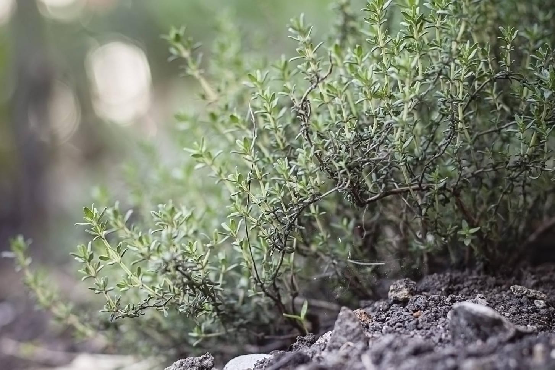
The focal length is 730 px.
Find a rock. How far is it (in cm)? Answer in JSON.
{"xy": [481, 324], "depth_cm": 34.2}
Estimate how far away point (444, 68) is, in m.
0.405
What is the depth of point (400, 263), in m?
0.452
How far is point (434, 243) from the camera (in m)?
0.438
